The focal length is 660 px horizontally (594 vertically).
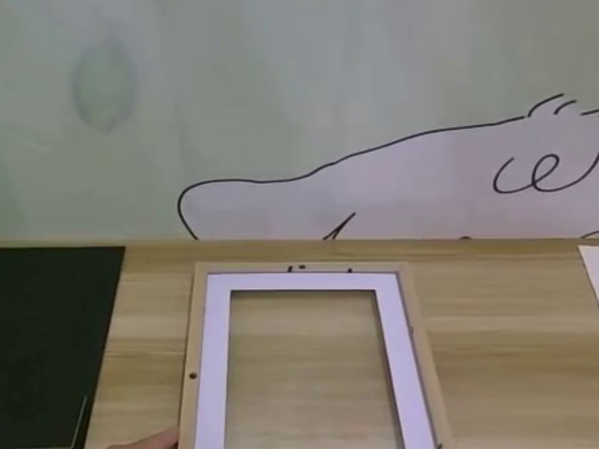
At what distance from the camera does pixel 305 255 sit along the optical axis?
2.446ft

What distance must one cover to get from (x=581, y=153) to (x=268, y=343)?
0.408 m

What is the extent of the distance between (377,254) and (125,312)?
291 mm

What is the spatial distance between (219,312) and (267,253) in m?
0.107

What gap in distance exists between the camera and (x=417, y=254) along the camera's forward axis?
2.503ft

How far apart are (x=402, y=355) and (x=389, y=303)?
0.228ft

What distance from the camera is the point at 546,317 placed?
71.1 centimetres

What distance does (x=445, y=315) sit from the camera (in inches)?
27.11

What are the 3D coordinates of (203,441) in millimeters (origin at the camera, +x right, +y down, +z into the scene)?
(-84, 210, 559)

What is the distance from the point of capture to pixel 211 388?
59.8 centimetres

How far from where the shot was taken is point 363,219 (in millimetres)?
769

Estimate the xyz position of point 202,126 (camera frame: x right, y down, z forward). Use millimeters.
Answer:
(-101, -111, 671)

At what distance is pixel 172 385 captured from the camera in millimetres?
629

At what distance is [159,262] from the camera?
0.740m

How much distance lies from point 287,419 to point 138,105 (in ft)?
1.193

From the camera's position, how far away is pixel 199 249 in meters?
0.749

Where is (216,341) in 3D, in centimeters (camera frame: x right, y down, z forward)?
(-8.3, 13.0, 64.1)
